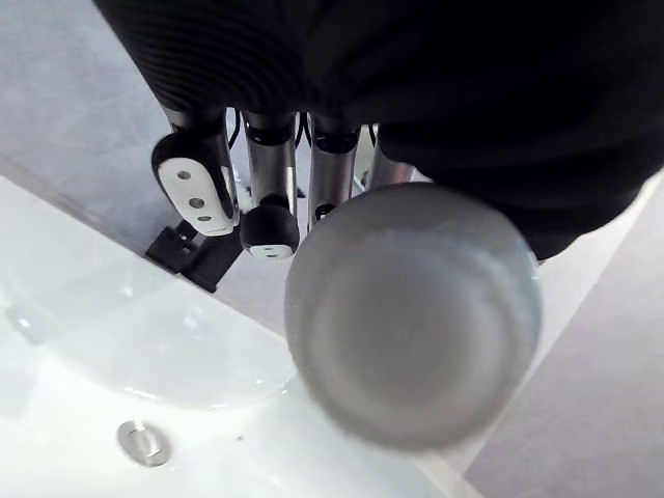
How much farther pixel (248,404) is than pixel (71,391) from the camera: 13.2 centimetres.
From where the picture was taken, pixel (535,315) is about 7.0 centimetres away.
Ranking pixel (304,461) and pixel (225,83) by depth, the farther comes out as pixel (304,461).
